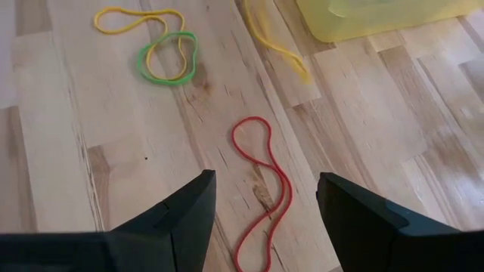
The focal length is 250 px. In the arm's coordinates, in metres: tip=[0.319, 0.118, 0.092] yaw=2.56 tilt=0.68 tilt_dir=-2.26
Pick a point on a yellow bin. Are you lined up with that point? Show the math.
Yellow bin: at (340, 19)
Spot straight below the gripper: (249, 196)
Gap right in the image ≈ 0.081 m
Gap up in the image ≈ 0.156 m
Image right, in the arm's axes = (cos(yaw), sin(yaw)) = (cos(2.56), sin(2.56)) = (-0.836, 0.549)
Image up, in the arm's axes = (-sin(yaw), cos(yaw)) = (-0.549, -0.836)
Move = gap right * image right + gap up * image up = 0.081 * (-0.836, 0.549) + 0.156 * (-0.549, -0.836) = (-0.153, -0.086) m
Target = tip + move = (0.319, 0.118) + (-0.153, -0.086) = (0.166, 0.032) m
Length of the move = sqrt((-0.153)^2 + (-0.086)^2) = 0.176 m
Lined up (within 0.02 m)? 0.176 >= 0.02, so no
